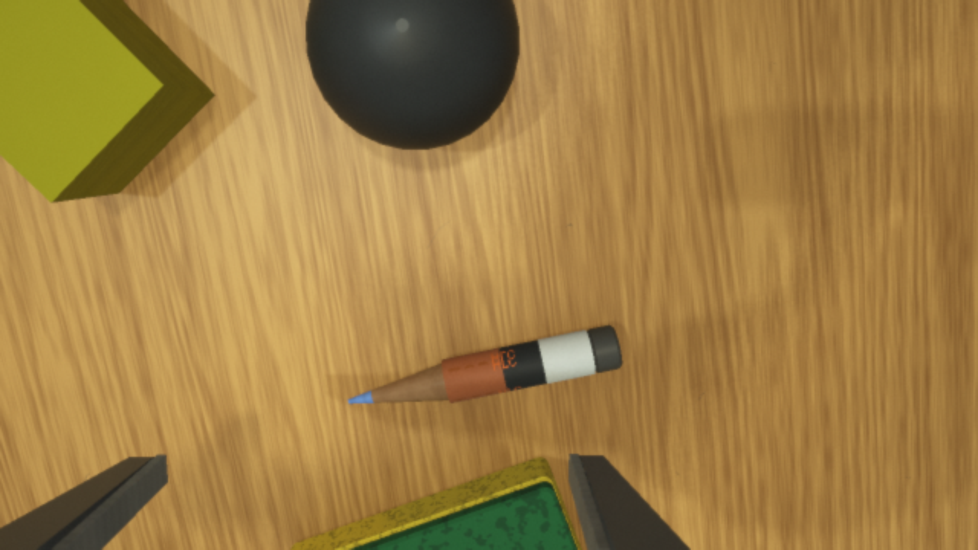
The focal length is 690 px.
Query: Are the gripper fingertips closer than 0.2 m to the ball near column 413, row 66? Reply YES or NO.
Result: YES
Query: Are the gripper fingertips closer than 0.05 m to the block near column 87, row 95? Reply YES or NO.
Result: NO
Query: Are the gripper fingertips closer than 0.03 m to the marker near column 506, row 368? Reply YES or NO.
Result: NO
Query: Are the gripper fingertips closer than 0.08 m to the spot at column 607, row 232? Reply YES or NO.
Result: NO
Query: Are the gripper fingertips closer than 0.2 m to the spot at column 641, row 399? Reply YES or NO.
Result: YES
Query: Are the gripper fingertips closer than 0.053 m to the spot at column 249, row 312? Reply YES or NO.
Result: NO
